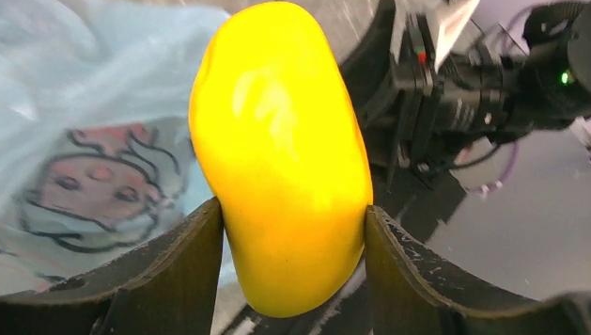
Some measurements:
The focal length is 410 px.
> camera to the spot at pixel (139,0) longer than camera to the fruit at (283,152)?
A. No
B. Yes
B
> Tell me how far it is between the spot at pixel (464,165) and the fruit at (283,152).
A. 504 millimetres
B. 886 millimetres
A
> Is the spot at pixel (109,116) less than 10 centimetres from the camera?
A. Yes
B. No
B
